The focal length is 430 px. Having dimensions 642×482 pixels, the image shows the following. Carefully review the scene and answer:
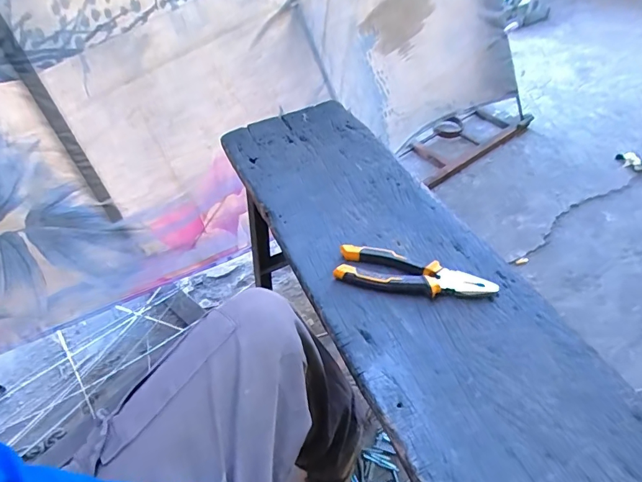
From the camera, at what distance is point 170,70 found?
2.977 feet

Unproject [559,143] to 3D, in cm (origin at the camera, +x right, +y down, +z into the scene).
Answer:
(74.8, -30.5, 134.8)

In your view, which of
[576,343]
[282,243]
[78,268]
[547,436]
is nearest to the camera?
[547,436]

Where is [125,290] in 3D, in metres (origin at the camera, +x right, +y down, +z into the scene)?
(-0.439, 0.111, 0.966)

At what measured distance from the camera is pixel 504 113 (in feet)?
4.65

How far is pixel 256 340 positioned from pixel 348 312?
0.16 m

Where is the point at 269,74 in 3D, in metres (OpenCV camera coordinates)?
(-0.123, -0.393, 1.016)

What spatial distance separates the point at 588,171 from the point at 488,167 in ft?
0.92

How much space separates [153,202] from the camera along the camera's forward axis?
39.07 inches

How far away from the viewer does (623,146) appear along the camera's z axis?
4.283ft

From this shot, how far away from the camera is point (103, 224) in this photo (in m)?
0.94

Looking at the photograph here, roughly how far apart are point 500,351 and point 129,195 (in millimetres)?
814

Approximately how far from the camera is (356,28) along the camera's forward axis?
1.11 m

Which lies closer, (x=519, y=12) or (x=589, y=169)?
(x=589, y=169)

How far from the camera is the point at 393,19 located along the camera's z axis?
1214 mm

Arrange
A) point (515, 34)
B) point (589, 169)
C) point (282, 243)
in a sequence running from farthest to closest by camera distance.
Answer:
point (515, 34) > point (589, 169) > point (282, 243)

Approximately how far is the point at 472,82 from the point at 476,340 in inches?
43.39

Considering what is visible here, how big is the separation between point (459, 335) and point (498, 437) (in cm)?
11.5

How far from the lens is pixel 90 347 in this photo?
95.8 cm

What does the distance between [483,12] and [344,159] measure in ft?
2.85

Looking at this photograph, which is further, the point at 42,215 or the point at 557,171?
the point at 557,171

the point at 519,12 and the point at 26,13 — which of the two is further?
the point at 519,12

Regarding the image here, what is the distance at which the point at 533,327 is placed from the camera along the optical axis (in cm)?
49.9
